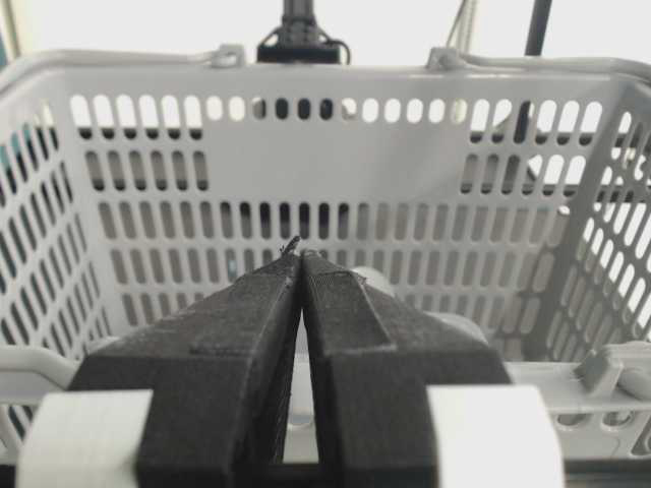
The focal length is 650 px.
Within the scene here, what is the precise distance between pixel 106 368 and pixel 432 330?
0.036 meters

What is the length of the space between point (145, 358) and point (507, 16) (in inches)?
42.52

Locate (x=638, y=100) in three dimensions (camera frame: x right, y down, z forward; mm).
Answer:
(186, -80, 370)

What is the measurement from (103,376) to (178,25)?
3.325 ft

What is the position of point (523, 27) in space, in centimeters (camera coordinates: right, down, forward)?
(33.9, -34.2, 104.2)

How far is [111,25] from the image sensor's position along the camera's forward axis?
1.003m

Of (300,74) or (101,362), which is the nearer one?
(101,362)

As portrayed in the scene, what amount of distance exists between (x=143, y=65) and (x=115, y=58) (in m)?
0.017

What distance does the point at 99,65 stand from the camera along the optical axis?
37.5cm

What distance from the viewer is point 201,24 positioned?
99.7 cm

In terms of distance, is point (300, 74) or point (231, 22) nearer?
point (300, 74)

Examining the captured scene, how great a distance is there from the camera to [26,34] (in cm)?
101.5

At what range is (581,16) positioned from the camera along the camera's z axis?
109.1 cm

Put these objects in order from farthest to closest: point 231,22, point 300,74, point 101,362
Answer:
point 231,22 > point 300,74 > point 101,362

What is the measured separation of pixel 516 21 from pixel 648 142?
2.449ft

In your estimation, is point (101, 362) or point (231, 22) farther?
point (231, 22)

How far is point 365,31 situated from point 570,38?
1.214ft

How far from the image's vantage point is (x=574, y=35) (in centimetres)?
110.8

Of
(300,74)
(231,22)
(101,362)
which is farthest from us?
(231,22)

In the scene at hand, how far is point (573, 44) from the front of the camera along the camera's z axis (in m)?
1.118

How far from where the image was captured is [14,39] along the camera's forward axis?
101.4 centimetres

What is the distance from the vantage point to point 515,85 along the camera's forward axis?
1.244ft

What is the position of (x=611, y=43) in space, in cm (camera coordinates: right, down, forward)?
(51.7, -34.1, 111.6)
